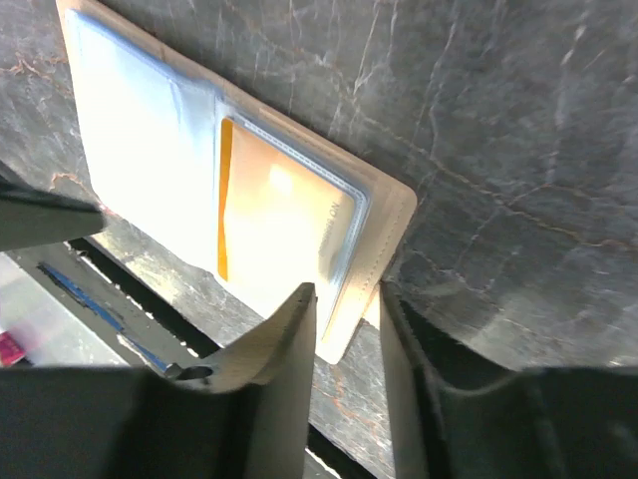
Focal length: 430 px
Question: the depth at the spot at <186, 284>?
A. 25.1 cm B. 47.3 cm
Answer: A

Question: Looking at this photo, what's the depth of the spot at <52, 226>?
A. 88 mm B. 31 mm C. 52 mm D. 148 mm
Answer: D

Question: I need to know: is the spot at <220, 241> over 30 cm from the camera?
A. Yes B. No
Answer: B

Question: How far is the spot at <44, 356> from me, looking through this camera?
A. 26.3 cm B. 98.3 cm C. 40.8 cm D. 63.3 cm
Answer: D

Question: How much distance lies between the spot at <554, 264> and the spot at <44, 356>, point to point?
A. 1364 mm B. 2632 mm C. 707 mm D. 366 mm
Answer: C

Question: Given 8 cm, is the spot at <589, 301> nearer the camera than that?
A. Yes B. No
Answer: B

